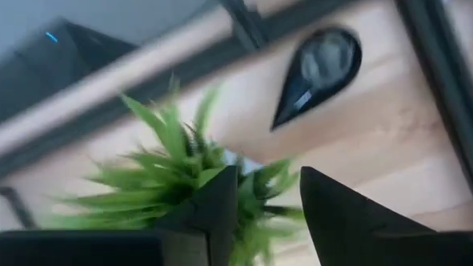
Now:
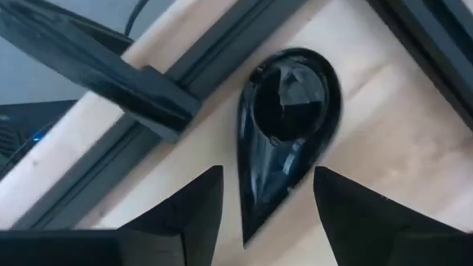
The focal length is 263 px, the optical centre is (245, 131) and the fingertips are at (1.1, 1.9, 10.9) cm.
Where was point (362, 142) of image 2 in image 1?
[364, 103]
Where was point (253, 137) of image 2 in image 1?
[296, 75]
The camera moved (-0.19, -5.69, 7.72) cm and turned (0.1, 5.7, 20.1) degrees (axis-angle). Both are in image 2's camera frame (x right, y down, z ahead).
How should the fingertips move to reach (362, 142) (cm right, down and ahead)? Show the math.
In image 1: (364, 103)
Lens distortion: small
Without the rotation = (364, 103) rotated by (-0.1, -5.7, -20.1) degrees = (318, 71)
Disparity in y = 71 - 142 = -71 px
Pixels from centre = 71 - 131 = -60 px
Depth = (focal length * move down - pixels from centre * move ahead) / disparity = (263 * (-5.69) - (-60) * 7.72) / (-71) = (-1496.47 - (-463.2)) / (-71) = -1033.27 / (-71) = 14.6 cm
Right of the camera = (x - centre x) * depth / focal length = (362 - 245) * 14.6 / 263 = 6.5 cm
Down from the camera = (y - centre y) * depth / focal length = (142 - 131) * 14.6 / 263 = 0.6 cm
From the fingertips = (right, down, depth) - fingertips = (6.5, 0.6, 14.6) - (1.1, 1.9, 10.9) = (5.4, -1.3, 3.7) cm
Is that point where the fingertips would close? no
